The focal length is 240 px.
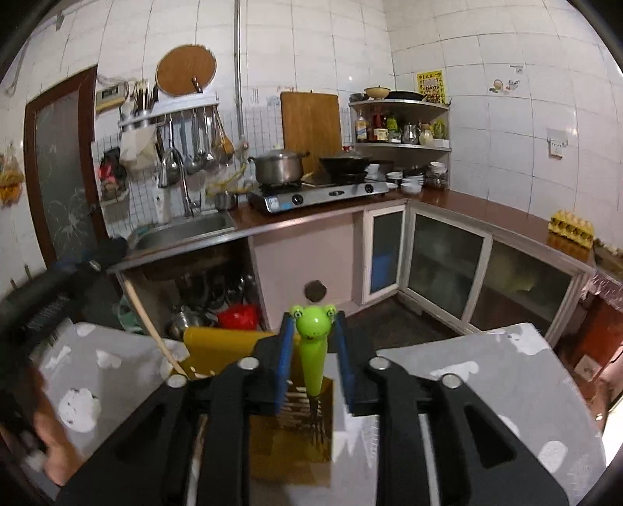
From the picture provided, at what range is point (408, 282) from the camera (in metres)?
1.49

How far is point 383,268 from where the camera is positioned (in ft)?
4.67

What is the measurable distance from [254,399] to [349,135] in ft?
6.03

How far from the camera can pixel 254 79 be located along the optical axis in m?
1.17

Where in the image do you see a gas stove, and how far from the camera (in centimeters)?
[319, 195], 110.8 centimeters

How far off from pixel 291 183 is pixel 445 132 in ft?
4.03

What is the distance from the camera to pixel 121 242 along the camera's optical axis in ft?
0.43

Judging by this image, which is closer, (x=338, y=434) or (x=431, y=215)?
(x=338, y=434)

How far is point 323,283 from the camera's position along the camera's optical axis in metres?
1.30

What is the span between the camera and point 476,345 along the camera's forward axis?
312mm

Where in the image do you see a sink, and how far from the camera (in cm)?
(183, 232), 99.5 cm

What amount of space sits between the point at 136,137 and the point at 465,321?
201.1cm

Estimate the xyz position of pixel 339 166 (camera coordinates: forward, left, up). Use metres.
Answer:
(1.255, -0.151, 0.488)

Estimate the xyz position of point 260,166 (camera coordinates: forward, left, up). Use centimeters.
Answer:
(111.2, 25.7, 44.0)

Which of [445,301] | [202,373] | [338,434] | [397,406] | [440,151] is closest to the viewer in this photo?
[397,406]

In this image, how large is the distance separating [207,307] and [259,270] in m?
0.50

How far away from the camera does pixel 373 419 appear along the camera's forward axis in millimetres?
240

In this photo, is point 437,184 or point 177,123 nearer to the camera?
point 177,123

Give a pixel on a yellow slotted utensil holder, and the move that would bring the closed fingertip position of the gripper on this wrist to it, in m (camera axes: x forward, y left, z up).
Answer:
(290, 420), offset (0.077, 0.024, -0.135)

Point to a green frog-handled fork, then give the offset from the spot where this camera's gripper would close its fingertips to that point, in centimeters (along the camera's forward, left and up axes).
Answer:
[312, 346], offset (-1.5, 0.1, -0.9)

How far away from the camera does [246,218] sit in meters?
1.05

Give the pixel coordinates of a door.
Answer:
(62,171)

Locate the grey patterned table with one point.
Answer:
[506, 374]
